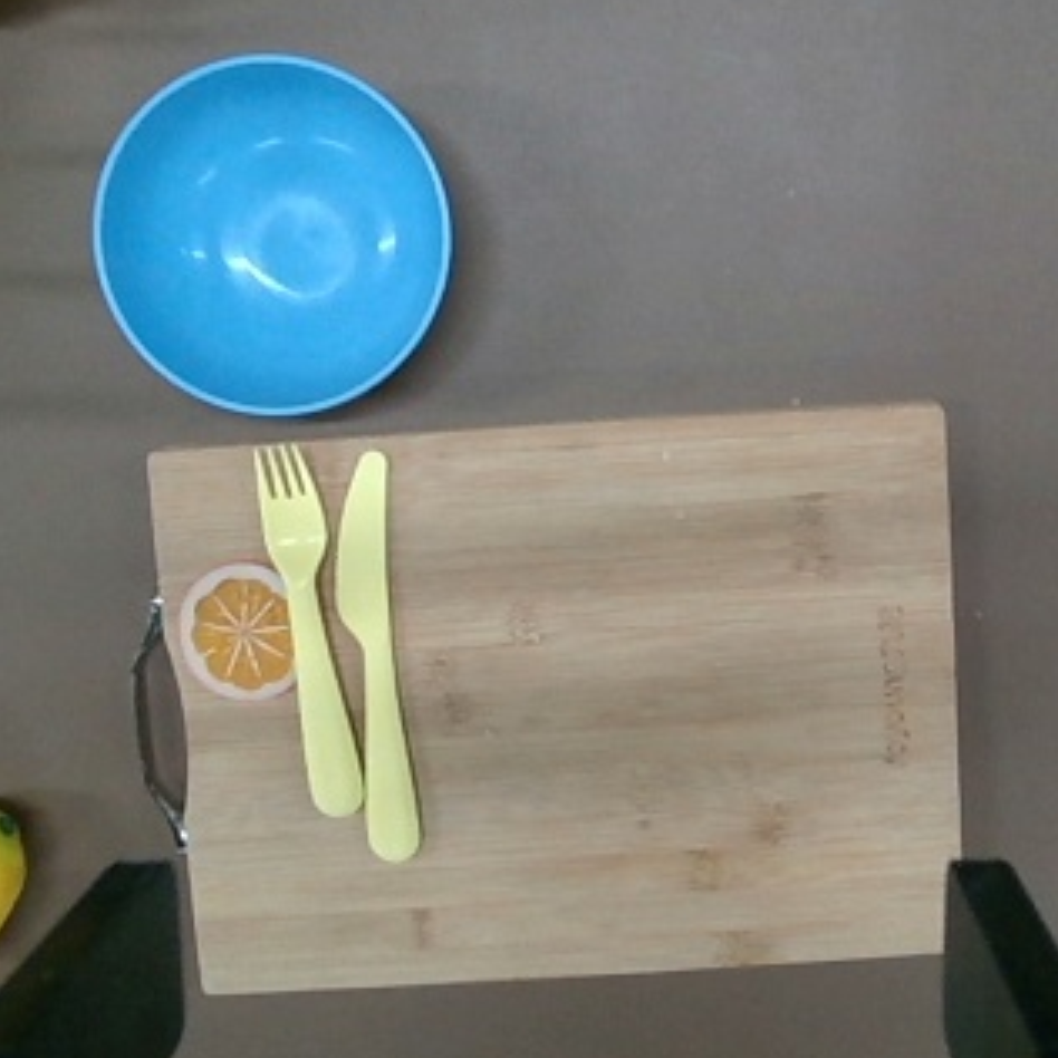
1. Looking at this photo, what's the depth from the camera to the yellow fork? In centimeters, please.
Around 53.4 centimetres
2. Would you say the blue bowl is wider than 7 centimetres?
Yep
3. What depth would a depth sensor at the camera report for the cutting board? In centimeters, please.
Around 54.2 centimetres
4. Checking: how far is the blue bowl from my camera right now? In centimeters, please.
Around 52.5 centimetres
